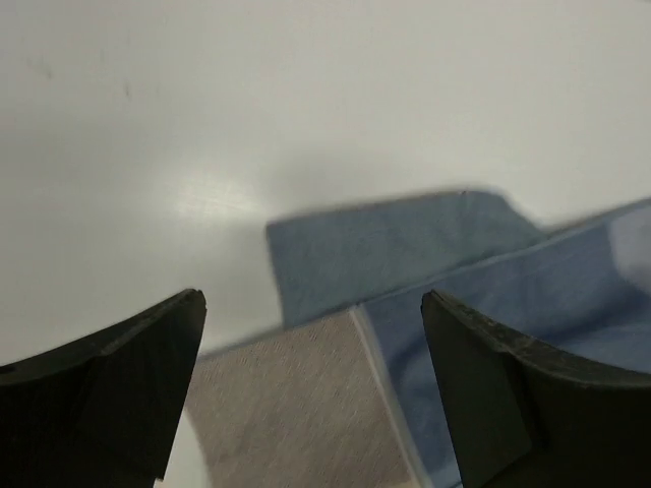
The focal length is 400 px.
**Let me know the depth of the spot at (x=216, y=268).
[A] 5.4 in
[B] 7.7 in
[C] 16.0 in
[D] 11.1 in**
[D] 11.1 in

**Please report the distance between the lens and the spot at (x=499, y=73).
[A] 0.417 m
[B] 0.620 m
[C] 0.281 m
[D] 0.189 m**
[C] 0.281 m

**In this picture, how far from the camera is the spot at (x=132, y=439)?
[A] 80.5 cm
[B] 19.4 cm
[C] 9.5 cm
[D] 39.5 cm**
[C] 9.5 cm

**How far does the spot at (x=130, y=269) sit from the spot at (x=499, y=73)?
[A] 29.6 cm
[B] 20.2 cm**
[A] 29.6 cm

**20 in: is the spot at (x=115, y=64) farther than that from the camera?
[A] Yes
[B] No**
[B] No

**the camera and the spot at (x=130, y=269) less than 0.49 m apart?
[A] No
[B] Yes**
[B] Yes

